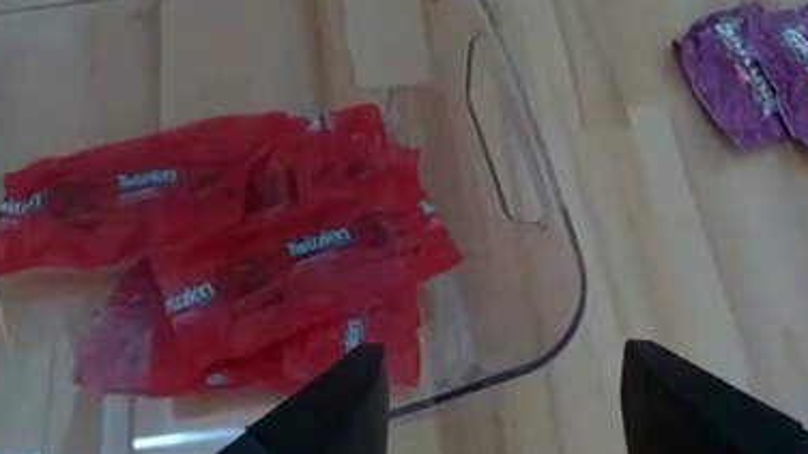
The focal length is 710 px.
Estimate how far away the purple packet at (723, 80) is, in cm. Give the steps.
Physical size ≈ 4.2 cm
Edges: (690, 87), (766, 73)
Size in the image = √((766 − 690)² + (87 − 73)²) = 77 px
Depth = focal length × physical size / size in the image = 710 × 4.2 / 77 = 38.7 cm
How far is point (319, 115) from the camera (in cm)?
33.1
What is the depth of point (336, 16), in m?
0.359
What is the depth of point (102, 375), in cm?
26.7
